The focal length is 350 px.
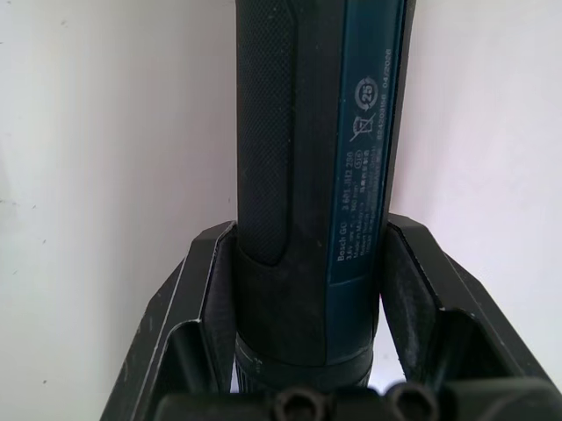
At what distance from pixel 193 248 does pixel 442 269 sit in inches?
2.02

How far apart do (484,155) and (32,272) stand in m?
0.15

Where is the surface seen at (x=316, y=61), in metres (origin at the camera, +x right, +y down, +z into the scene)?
(0.006, -0.026, 0.061)

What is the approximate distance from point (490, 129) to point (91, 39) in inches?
4.50

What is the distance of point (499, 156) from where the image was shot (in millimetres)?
104

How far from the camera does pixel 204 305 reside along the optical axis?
62mm

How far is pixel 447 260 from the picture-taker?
0.07m

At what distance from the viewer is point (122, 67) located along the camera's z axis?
8.9 cm

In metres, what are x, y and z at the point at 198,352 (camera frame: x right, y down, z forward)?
(-0.016, 0.026, 0.063)

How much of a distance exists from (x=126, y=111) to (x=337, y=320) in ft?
0.25

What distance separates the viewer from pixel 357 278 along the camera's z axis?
0.246 ft

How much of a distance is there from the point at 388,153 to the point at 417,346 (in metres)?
0.04

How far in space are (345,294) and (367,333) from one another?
0.02 meters

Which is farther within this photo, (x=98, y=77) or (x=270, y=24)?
(x=98, y=77)

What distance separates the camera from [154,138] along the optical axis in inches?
3.63

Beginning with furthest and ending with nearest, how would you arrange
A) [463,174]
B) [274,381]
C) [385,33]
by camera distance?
[463,174] > [274,381] > [385,33]

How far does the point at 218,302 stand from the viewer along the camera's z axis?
6.7 centimetres

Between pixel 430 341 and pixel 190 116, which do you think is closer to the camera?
pixel 430 341

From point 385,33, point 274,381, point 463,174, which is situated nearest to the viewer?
point 385,33

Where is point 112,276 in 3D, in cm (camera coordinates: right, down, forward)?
(-5.3, 2.1, 10.6)

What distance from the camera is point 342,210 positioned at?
0.223 ft

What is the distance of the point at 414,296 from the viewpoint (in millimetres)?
66

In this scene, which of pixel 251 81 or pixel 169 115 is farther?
pixel 169 115
